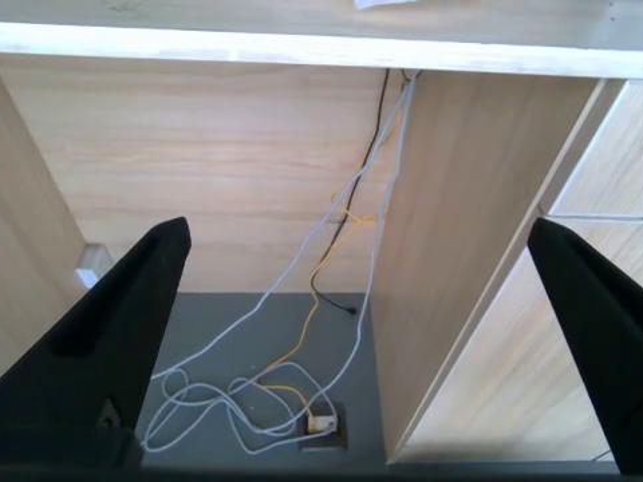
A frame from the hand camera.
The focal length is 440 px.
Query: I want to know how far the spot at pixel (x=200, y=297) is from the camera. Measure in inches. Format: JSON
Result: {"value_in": 53.5}
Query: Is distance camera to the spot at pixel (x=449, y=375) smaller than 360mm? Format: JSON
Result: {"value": false}
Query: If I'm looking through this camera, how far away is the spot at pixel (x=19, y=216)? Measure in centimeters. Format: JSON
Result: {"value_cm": 92.9}
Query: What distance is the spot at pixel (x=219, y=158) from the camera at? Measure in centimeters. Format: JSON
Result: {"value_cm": 101.4}
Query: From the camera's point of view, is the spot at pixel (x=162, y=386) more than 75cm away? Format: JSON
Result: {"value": true}
